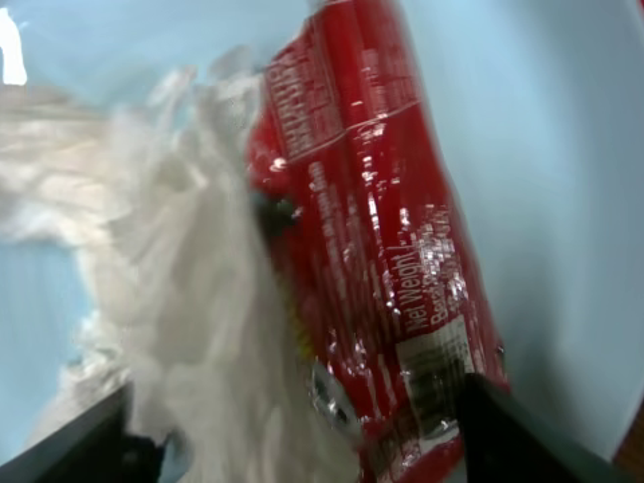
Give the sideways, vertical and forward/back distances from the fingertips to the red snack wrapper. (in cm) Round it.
1 cm to the right, 4 cm up, 0 cm back

